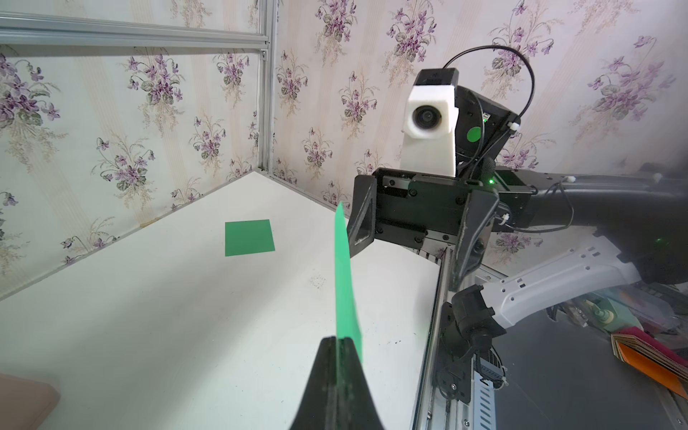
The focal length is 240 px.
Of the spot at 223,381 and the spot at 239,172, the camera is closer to the spot at 223,381.
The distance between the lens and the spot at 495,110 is twenty-three centimetres.
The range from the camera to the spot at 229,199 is seventy-four centimetres.
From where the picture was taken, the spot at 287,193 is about eighty-two centimetres away.
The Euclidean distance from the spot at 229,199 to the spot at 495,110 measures seventy-one centimetres.
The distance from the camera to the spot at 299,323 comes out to fifty centimetres.
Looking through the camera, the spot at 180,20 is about fifty-three centimetres away.
